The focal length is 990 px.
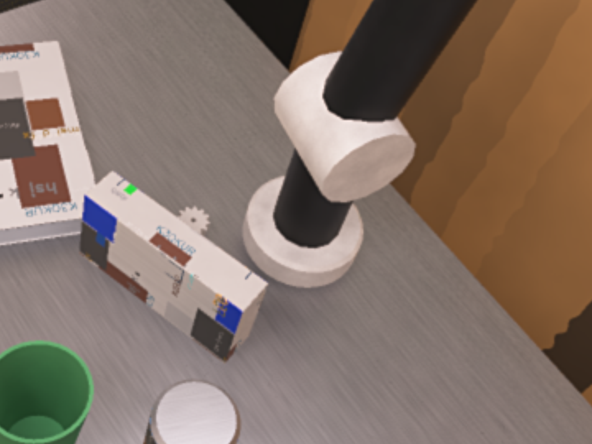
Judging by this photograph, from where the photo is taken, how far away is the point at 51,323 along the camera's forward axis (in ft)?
2.83

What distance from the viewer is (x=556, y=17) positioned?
1126mm

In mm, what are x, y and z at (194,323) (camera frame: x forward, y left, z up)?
(863, 88, -88)

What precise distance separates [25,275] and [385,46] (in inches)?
15.27

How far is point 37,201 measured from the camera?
90.0cm

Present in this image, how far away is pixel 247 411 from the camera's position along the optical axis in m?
0.86

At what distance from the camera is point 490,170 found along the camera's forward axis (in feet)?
4.32

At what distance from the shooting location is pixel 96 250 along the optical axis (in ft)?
2.91

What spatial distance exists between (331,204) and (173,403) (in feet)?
0.81

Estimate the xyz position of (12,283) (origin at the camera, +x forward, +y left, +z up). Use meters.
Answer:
(0.876, 0.254, -0.056)

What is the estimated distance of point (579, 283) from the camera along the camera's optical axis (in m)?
1.27

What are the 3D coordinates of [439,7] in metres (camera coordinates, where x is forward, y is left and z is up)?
(0.705, -0.103, 0.153)

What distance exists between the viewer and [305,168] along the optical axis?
849 millimetres

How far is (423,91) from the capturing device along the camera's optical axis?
1.36 m
